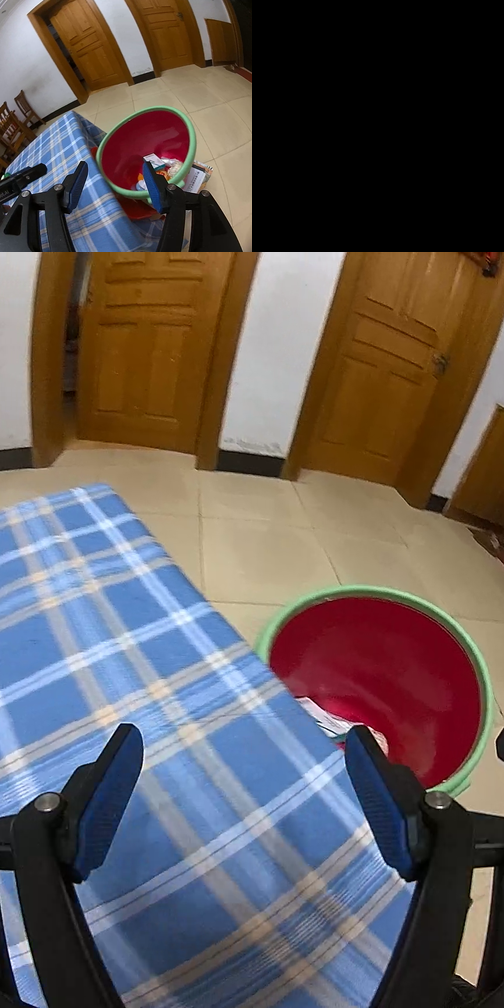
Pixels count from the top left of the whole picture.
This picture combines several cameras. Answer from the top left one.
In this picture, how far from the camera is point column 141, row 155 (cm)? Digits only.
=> 45.5
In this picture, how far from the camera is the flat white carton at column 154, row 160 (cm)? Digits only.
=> 43.1
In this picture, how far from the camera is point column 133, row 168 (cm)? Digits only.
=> 43.4
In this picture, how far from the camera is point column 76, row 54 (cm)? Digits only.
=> 173.7
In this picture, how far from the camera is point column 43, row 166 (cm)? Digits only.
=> 13.8
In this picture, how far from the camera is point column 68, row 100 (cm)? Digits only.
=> 194.6
